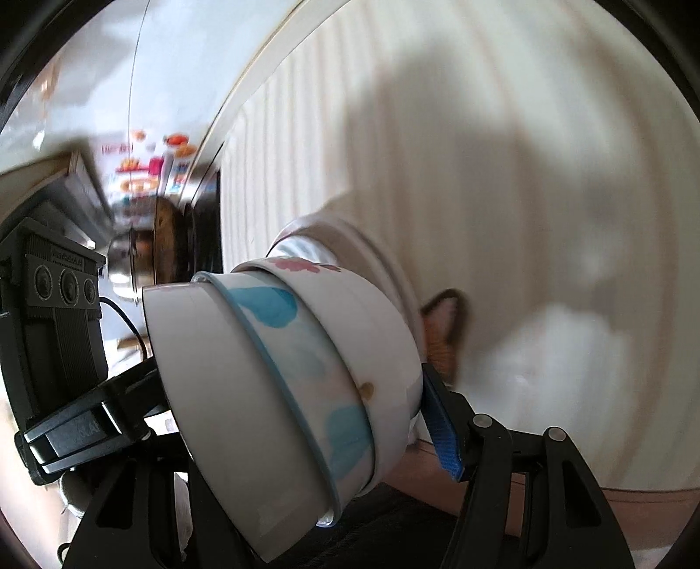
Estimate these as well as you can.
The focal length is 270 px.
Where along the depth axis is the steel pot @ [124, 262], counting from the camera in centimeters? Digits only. 70.3
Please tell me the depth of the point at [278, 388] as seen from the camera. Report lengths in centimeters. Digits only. 6.2
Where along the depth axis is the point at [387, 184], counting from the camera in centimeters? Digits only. 19.5
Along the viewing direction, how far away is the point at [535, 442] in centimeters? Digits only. 6.6
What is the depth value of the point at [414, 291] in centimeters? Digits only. 19.3
